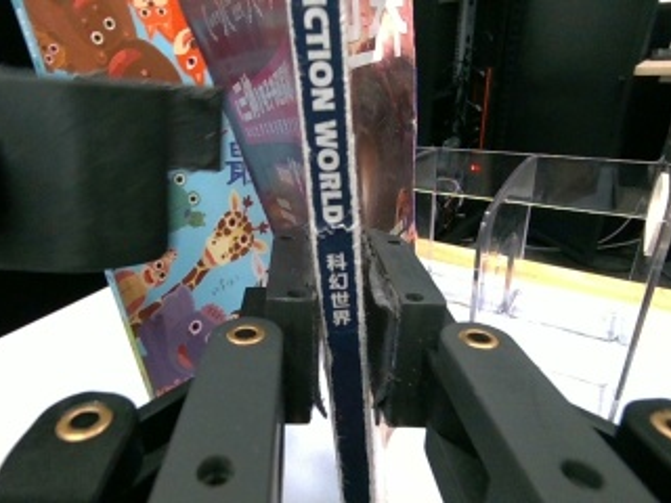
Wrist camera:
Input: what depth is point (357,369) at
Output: Roughly 8 cm.
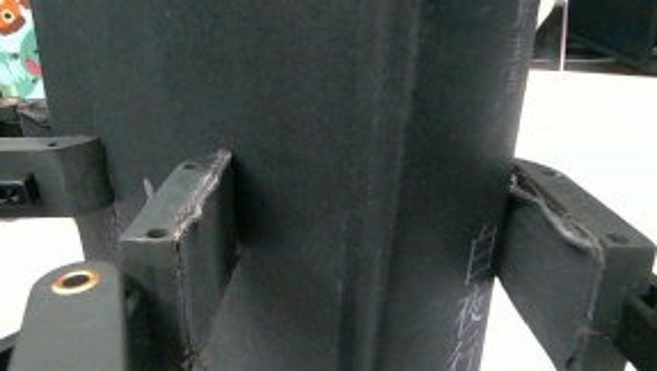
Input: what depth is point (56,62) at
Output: Roughly 16 cm.
